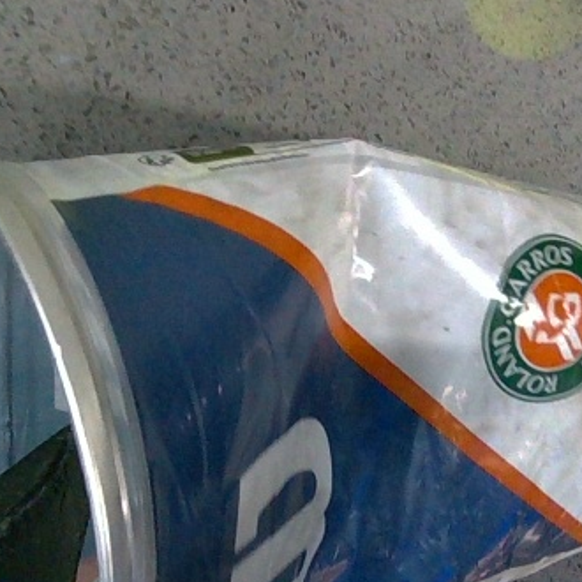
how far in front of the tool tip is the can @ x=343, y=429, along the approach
approximately 8 millimeters
